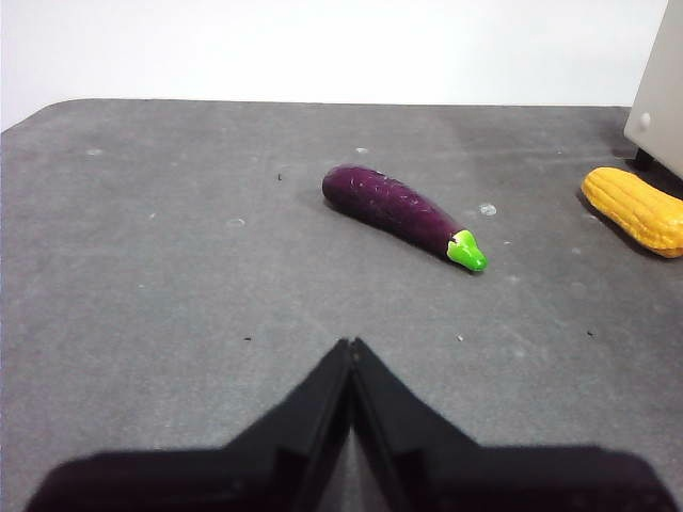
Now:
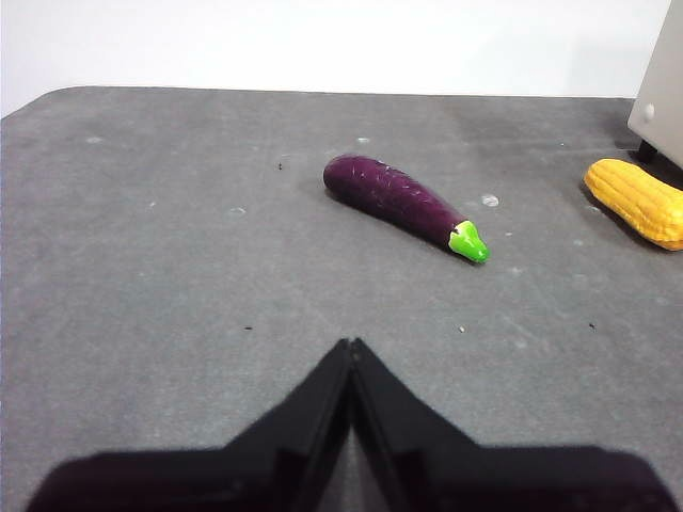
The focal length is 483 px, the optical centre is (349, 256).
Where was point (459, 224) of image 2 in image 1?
[457, 233]
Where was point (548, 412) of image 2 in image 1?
[547, 421]
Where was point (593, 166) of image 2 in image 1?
[590, 175]
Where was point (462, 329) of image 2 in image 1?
[461, 337]
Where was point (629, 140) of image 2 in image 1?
[625, 148]
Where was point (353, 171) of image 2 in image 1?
[352, 181]
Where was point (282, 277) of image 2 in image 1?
[281, 288]
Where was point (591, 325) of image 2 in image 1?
[590, 334]
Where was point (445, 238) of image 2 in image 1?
[443, 247]
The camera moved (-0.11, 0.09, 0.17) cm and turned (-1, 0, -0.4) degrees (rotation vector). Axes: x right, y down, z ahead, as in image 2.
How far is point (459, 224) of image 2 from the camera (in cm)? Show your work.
In image 1: (457, 233)
Lens distortion: small
Corrected for the turn = (457, 233) rotated by (1, 0, 0.4) degrees = (457, 225)
Parallax in x = 457 - 459 = -2 px, too small to triangulate
Estimated depth ~ 36.4 cm
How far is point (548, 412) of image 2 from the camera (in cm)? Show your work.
In image 1: (547, 421)
Lens distortion: small
Corrected for the turn = (547, 421) rotated by (1, 0, 0.4) degrees = (545, 413)
Parallax in x = 545 - 548 = -3 px, too small to triangulate
Estimated depth ~ 25.5 cm
